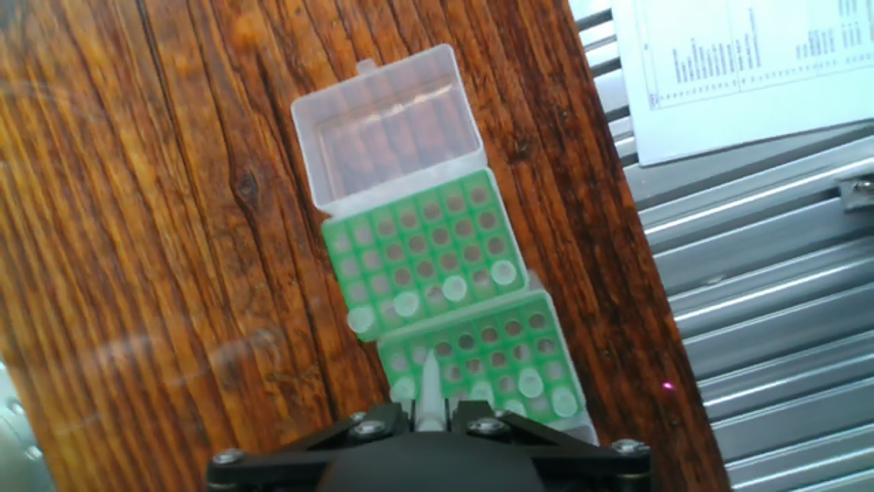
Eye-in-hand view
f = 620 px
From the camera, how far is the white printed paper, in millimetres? 531 mm
